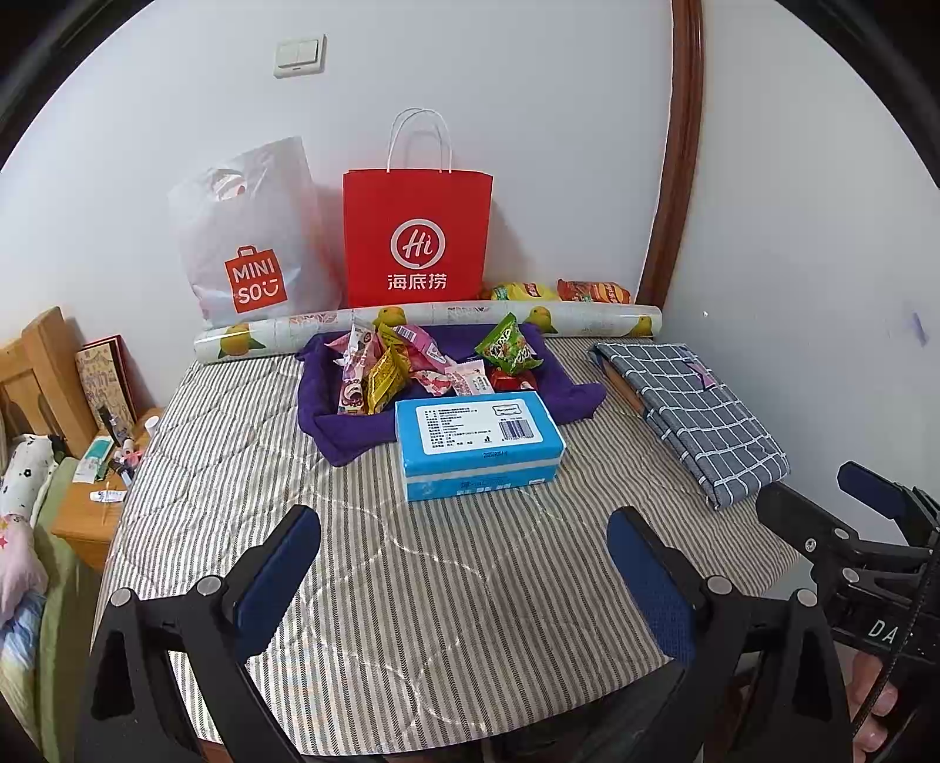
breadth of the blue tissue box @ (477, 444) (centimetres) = 10
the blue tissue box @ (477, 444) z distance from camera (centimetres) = 33
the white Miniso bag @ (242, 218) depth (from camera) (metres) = 0.38
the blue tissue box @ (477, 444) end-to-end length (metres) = 0.16
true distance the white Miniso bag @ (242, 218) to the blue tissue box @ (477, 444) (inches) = 17
